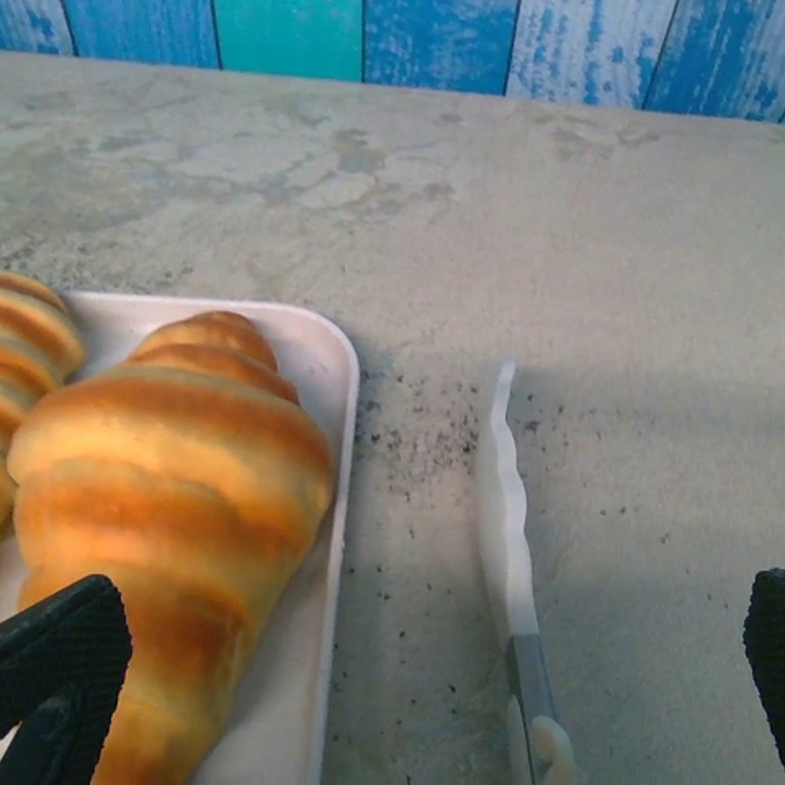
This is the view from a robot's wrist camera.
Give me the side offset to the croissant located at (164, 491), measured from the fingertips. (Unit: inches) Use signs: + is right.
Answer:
-2.4
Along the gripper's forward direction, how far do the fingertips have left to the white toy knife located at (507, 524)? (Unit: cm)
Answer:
5.8
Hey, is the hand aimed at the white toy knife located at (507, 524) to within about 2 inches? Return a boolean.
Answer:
true
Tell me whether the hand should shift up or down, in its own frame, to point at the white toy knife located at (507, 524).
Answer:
down
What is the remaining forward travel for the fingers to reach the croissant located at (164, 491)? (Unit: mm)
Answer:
47
